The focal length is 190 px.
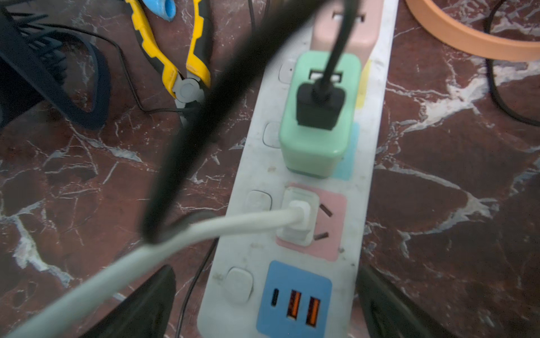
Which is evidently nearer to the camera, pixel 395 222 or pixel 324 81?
pixel 324 81

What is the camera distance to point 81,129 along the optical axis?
182mm

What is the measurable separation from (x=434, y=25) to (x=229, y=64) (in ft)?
0.533

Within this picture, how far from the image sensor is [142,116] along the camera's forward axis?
0.572ft

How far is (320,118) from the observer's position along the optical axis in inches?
2.46

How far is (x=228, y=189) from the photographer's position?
14.9 cm

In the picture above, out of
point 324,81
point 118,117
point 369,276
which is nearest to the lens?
point 324,81

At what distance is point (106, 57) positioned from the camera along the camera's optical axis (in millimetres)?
195

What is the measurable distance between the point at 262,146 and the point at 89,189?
0.164 metres

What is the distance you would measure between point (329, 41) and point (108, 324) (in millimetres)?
123

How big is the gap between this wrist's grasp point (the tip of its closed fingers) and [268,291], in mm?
16

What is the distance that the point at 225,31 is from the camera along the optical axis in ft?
0.588

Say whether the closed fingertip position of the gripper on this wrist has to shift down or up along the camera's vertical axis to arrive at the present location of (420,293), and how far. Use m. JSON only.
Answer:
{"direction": "down", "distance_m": 0.023}

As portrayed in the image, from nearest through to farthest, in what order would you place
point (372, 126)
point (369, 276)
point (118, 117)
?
point (369, 276) → point (372, 126) → point (118, 117)

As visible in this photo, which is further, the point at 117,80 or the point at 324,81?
the point at 117,80

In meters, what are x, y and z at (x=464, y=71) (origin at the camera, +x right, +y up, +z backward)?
(0.148, 0.066, -0.140)

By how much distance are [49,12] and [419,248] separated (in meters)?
0.429

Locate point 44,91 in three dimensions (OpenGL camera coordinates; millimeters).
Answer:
(-158, 50, -135)

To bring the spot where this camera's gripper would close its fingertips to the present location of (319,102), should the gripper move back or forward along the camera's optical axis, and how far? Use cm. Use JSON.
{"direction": "back", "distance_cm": 3.8}

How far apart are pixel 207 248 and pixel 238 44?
0.543 feet

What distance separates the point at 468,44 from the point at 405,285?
164mm

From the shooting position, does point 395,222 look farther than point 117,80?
No

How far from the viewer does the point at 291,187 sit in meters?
0.110

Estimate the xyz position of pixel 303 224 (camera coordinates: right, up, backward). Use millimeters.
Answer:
(21, -29, -104)

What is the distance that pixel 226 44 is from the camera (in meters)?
0.176

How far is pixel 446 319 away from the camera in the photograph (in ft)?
0.372

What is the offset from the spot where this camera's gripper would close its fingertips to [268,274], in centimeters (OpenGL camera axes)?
(0.1, -0.5, -1.0)
